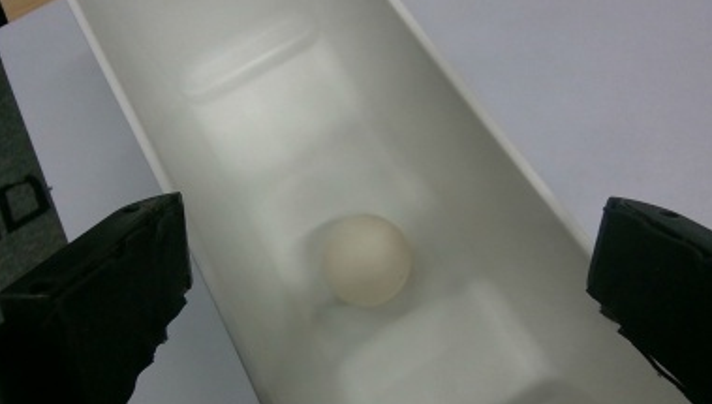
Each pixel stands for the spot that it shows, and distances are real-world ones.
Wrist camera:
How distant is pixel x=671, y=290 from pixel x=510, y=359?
About 13.0 cm.
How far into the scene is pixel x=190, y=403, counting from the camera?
About 19.4 cm.
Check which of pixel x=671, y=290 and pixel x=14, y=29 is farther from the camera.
Pixel x=14, y=29.
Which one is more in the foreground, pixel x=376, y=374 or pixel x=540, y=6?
Pixel x=376, y=374.
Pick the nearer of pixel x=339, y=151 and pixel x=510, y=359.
Pixel x=510, y=359.
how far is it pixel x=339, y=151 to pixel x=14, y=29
About 23.6 cm.
